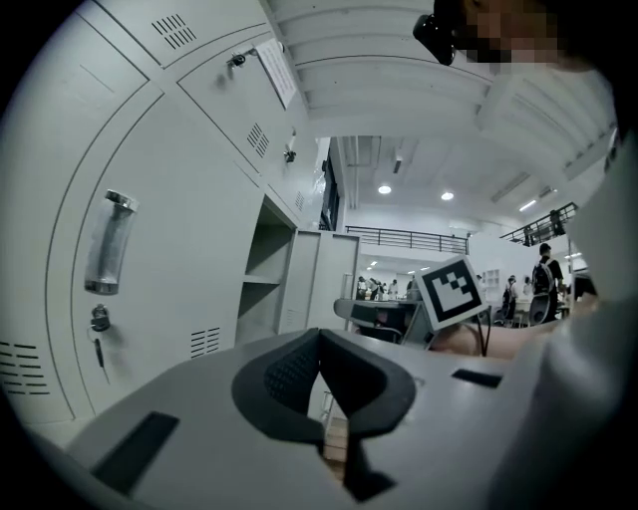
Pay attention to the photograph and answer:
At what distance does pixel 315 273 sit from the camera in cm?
54.9

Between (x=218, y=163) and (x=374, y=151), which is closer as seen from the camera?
(x=218, y=163)

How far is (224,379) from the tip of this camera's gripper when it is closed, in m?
0.079

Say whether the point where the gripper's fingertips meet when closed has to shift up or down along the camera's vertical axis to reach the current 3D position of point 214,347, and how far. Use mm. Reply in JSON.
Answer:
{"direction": "down", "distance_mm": 127}

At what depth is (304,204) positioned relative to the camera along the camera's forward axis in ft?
2.060

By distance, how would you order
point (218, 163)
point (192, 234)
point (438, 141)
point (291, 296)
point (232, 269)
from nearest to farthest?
point (192, 234)
point (218, 163)
point (232, 269)
point (291, 296)
point (438, 141)

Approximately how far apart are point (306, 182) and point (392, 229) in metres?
6.477

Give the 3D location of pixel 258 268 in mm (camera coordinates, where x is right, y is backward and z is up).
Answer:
(-259, -647, -60)

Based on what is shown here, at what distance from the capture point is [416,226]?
587.3cm

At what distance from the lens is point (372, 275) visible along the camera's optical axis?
6203 mm

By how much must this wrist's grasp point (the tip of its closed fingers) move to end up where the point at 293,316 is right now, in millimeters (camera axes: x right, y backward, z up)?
(-96, -430, -177)

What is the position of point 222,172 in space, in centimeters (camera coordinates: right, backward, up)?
(-16.9, -22.6, 14.8)

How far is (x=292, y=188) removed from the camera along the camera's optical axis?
498mm

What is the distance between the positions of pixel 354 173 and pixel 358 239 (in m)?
5.390

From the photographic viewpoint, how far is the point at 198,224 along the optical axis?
20.0cm

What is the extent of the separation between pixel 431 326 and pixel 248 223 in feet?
1.172

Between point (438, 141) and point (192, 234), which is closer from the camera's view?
point (192, 234)

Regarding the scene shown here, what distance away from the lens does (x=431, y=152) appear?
3.536 metres

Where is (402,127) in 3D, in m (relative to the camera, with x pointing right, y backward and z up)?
(0.784, -1.029, 1.181)

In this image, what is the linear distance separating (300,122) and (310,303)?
69.6 centimetres

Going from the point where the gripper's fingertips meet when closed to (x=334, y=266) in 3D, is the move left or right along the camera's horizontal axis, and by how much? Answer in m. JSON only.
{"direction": "right", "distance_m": 0.056}

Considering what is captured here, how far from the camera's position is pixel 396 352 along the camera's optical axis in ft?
0.226

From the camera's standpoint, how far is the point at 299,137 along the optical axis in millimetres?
489

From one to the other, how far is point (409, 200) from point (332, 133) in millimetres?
5896

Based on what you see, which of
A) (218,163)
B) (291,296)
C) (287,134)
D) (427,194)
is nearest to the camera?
(218,163)

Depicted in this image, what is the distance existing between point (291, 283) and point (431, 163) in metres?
6.079

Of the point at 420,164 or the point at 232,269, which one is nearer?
the point at 232,269
